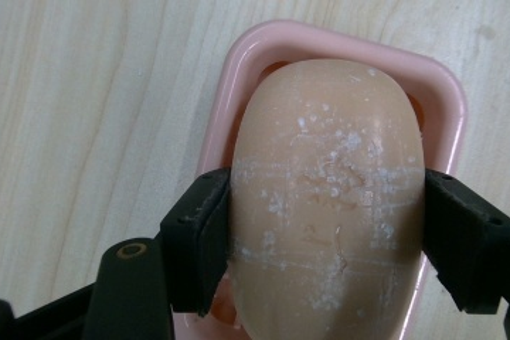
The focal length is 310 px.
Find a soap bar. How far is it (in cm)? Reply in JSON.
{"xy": [326, 210], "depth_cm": 7.5}
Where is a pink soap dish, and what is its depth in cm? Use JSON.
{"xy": [279, 43], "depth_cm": 10.1}
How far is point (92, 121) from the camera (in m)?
0.132
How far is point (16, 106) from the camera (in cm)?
13.0
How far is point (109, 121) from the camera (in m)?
0.132
